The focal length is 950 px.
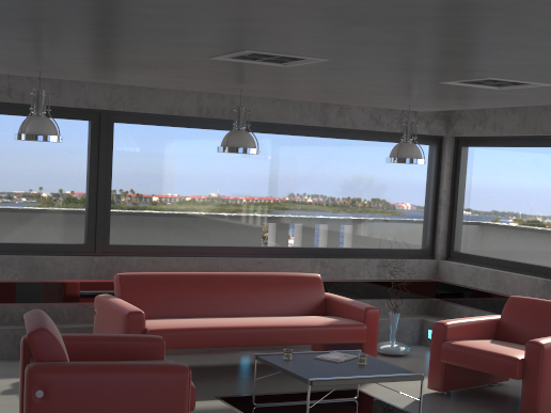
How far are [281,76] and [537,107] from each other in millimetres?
4048

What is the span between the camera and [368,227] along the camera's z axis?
1124cm

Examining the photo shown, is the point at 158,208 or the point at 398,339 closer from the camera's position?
the point at 158,208

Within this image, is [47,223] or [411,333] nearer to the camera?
[47,223]

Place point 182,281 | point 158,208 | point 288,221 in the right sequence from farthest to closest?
point 288,221 > point 158,208 > point 182,281

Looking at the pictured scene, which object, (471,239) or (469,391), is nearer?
(469,391)

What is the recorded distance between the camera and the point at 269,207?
1064 cm

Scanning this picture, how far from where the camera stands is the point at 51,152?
9.52 meters

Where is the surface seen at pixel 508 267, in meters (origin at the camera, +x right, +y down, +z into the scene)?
(2.59, 0.68, 10.59)

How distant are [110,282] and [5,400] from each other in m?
2.45

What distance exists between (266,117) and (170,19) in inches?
228

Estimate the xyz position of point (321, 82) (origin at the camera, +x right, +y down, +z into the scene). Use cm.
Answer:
(36, -96, 743)

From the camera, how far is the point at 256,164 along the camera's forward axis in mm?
10543

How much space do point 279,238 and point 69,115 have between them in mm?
2735

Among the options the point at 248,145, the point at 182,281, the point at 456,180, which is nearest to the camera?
the point at 248,145

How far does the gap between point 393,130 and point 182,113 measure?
2.63m

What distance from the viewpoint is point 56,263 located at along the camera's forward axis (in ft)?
31.0

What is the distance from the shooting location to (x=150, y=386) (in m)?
5.90

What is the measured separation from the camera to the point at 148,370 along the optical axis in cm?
592

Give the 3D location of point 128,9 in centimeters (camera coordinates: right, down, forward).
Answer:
(-67, -90, 435)

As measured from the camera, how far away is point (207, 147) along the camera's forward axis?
1027 centimetres

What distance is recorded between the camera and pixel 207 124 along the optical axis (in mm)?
10195

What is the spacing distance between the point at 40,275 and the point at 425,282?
4671mm
